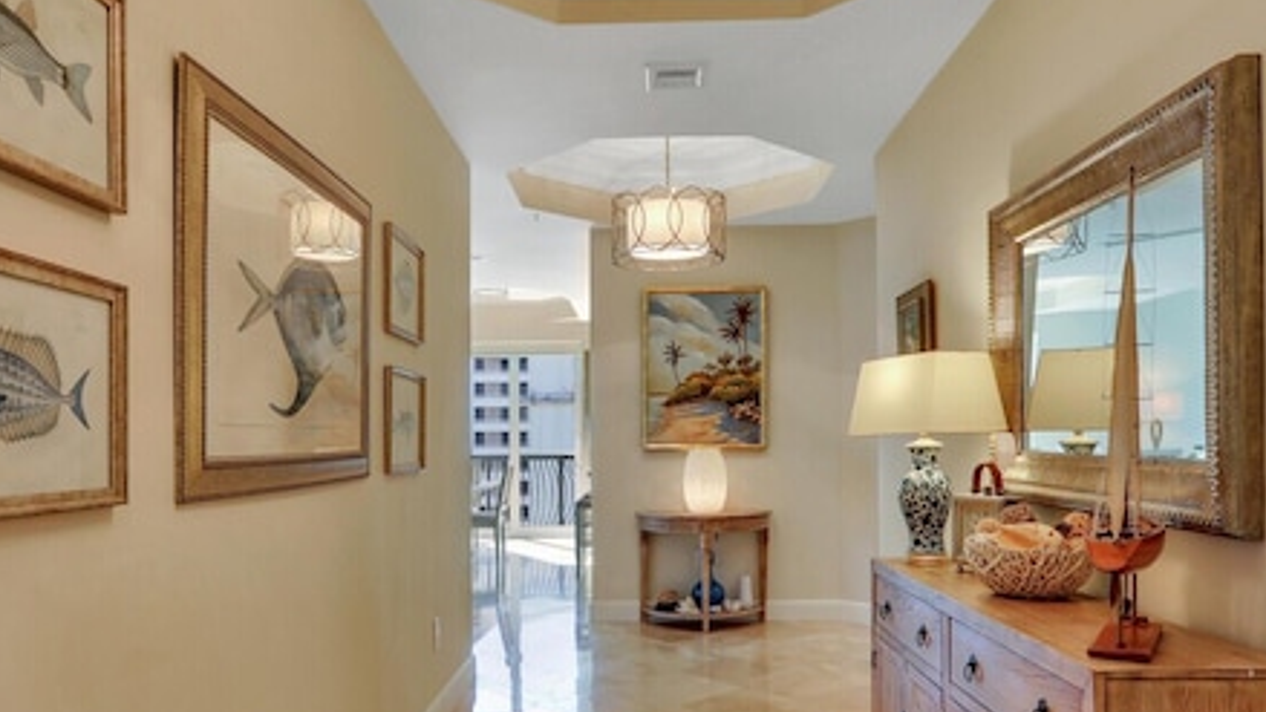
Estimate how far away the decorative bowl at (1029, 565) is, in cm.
231.1
